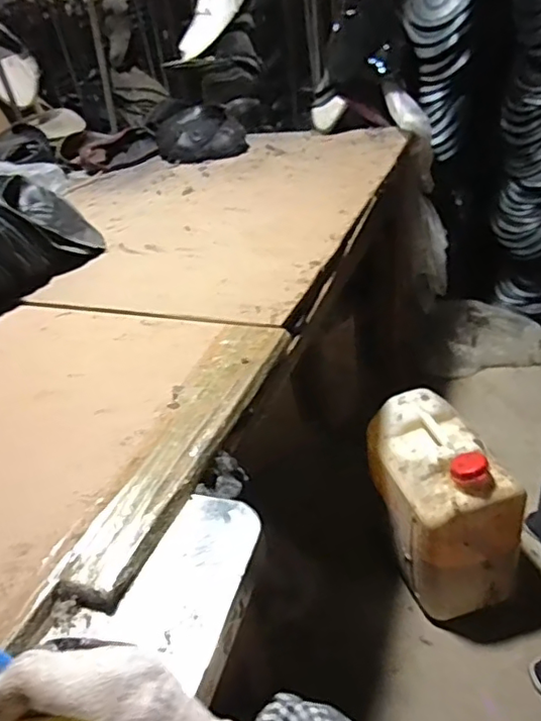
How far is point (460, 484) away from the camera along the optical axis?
1.068 m

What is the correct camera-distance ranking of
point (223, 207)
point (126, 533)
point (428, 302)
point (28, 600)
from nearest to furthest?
point (28, 600) → point (126, 533) → point (223, 207) → point (428, 302)

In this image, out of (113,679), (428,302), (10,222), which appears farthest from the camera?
(428,302)

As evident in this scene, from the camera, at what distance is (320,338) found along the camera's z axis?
1.644 metres

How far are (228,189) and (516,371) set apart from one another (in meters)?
1.086

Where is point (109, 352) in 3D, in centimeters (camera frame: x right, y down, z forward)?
(-24.9, -1.1, 89.2)

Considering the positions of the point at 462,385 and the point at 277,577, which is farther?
the point at 462,385

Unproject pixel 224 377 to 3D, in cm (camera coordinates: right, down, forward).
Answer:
(-6.4, 2.4, 81.0)

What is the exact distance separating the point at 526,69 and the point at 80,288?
136.5 centimetres

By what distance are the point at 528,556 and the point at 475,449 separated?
40.7cm

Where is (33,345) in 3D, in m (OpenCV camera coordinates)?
(-0.391, -0.023, 0.950)

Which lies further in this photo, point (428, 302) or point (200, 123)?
point (428, 302)

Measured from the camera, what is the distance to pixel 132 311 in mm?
1032

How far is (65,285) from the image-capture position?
114.3cm

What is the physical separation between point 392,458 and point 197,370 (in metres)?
0.553

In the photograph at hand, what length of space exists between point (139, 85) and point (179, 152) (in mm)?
1036

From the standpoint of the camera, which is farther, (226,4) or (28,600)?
(226,4)

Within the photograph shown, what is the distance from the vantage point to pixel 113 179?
66.06 inches

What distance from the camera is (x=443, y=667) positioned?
1.162 metres

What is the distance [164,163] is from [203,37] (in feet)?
1.187

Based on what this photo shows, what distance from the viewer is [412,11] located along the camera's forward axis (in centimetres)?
160.8

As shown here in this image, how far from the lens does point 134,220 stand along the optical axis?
1.363 metres

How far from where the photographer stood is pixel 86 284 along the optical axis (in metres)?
1.134
